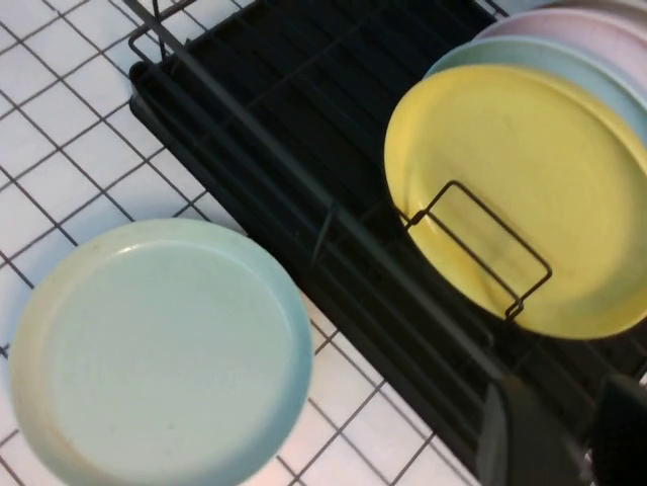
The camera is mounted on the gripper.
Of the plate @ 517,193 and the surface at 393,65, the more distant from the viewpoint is the surface at 393,65.
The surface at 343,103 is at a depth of 53 centimetres.
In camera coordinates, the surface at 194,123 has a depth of 49 centimetres.
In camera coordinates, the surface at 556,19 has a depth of 35 centimetres.
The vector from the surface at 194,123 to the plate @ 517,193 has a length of 26 centimetres.
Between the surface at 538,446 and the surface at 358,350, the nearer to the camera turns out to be the surface at 538,446.
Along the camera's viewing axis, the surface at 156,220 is 45 centimetres out.
